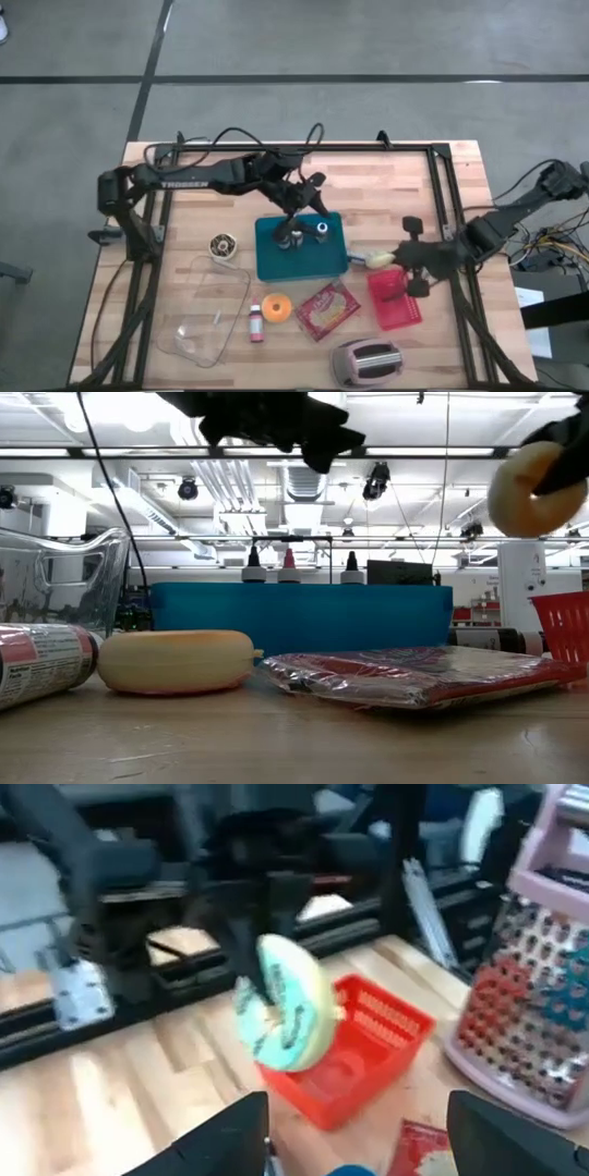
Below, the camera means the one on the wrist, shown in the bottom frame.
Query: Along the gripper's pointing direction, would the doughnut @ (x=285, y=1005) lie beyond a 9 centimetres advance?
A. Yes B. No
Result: A.
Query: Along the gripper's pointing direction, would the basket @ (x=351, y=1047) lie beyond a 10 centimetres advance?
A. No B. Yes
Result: B.
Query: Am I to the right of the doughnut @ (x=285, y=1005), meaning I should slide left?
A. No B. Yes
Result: B.
